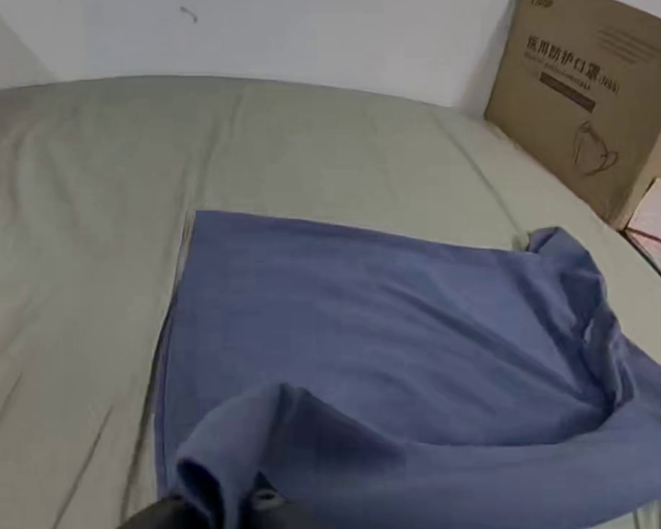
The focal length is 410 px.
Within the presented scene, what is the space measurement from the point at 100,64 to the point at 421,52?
34.53 inches

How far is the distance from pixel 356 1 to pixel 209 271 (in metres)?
0.931

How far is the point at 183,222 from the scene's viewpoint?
1.442 feet

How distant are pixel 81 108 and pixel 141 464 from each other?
0.749 m

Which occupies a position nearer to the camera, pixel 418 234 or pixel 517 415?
pixel 517 415

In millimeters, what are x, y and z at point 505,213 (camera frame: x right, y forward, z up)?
(302, 674, 88)

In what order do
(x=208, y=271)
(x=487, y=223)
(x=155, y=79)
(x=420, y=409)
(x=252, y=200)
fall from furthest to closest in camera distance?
(x=155, y=79) → (x=487, y=223) → (x=252, y=200) → (x=208, y=271) → (x=420, y=409)

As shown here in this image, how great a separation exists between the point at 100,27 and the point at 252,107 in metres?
0.470

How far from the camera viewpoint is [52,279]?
12.90 inches

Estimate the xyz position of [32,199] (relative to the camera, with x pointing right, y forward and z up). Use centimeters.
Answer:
(-36.6, 42.0, 9.3)

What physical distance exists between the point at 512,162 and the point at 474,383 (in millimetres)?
763

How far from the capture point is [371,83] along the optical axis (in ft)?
3.698

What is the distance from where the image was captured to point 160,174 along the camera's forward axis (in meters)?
0.516

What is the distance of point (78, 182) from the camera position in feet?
1.524

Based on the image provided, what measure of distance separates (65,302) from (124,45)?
84.5cm

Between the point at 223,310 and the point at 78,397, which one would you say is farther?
the point at 223,310

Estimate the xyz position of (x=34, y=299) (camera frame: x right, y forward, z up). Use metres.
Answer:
(-0.265, 0.304, -0.028)

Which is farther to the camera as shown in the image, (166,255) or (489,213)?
(489,213)

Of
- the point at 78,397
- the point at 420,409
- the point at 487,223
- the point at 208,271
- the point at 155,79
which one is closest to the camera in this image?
the point at 78,397

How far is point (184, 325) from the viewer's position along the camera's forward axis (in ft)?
1.071

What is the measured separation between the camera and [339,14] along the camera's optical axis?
3.209 ft

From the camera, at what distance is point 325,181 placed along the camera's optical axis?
1.948 feet

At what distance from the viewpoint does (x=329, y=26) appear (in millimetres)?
991
